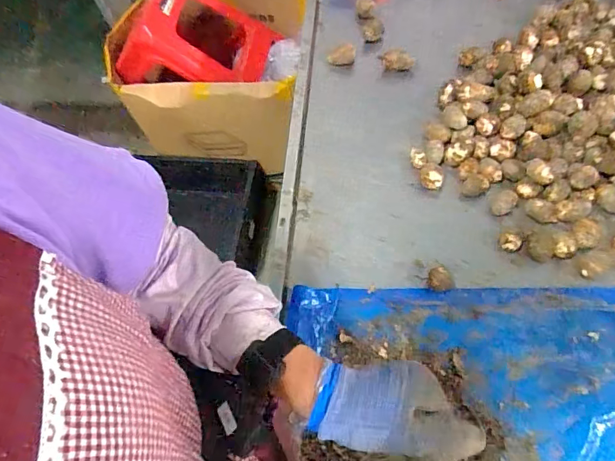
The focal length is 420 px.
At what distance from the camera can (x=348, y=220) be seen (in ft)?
2.241

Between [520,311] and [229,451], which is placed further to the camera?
[520,311]

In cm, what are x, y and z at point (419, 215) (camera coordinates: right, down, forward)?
(18.1, -2.4, 66.8)

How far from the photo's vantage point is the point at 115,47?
1651mm

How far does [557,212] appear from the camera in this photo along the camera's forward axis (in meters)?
0.618

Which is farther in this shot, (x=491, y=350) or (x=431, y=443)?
(x=491, y=350)

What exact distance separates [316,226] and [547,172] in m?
0.366

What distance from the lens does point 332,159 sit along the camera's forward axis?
2.495ft

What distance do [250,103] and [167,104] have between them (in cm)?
28.6

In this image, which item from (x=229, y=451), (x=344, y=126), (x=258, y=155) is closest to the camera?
(x=229, y=451)

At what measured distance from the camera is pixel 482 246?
625 millimetres

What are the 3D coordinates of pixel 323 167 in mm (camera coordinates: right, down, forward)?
(30, -113, 752)

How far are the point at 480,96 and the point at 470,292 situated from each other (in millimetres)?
339

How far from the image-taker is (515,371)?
0.542 meters

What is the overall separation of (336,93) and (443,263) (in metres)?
0.430

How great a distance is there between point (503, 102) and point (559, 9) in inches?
12.66

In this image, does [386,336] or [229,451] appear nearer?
[229,451]

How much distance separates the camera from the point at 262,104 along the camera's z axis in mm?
1405

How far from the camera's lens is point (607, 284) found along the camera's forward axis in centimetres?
57.9

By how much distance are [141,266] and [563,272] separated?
568 millimetres

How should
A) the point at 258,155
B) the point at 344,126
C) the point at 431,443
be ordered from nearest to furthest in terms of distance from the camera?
the point at 431,443, the point at 344,126, the point at 258,155

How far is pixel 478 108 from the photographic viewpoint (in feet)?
2.228

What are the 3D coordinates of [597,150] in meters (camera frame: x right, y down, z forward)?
(0.467, -0.129, 0.652)
